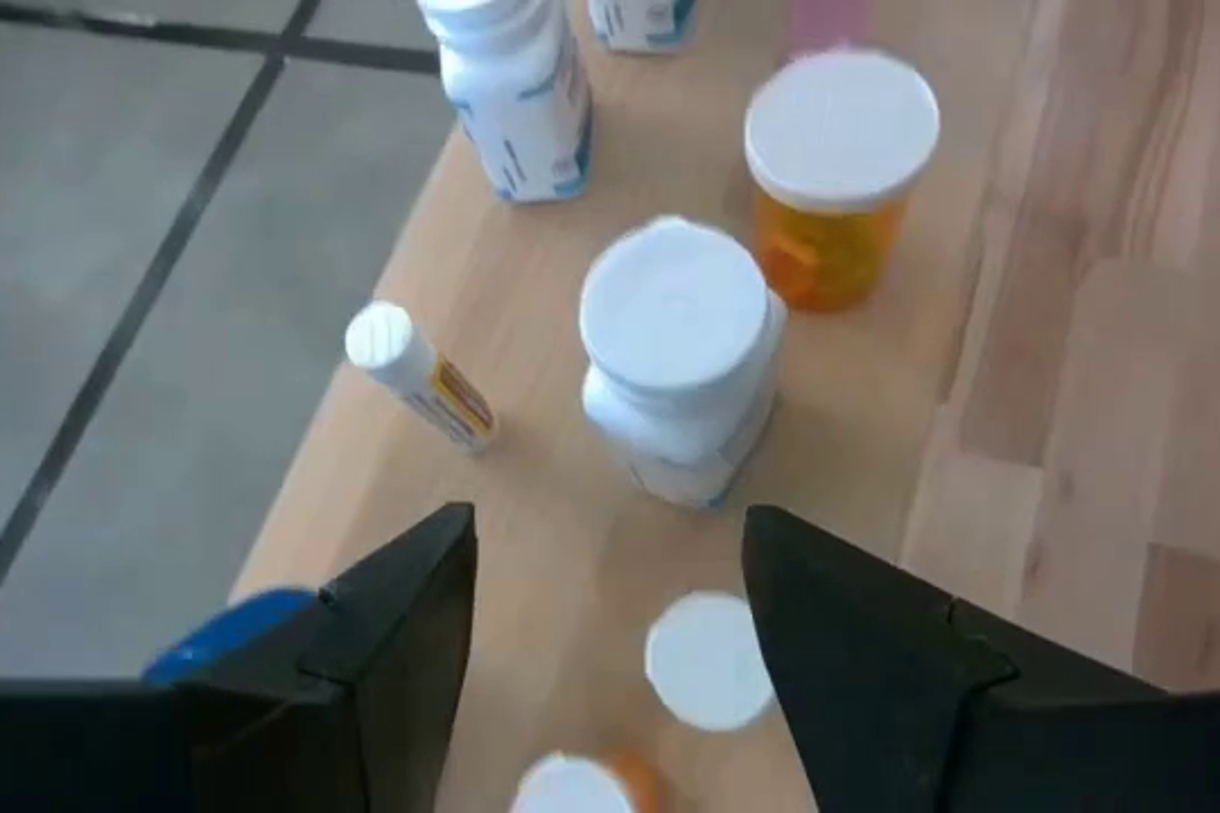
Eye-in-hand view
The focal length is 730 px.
Query: Who is nearer to the camera, the small white-capped bottle at pixel 389,351 or the white blue-labelled bottle at pixel 516,80? Reply in plain English.
Result: the small white-capped bottle
Query: Width of the small white-capped bottle at pixel 389,351 greater than 3 cm? (Y/N)
Result: N
Query: The white blue-labelled bottle at pixel 516,80 from the small white-capped bottle at pixel 389,351, distance? Use centimeters. Roughly is fine. Reply in plain English.
Result: That's roughly 10 cm.
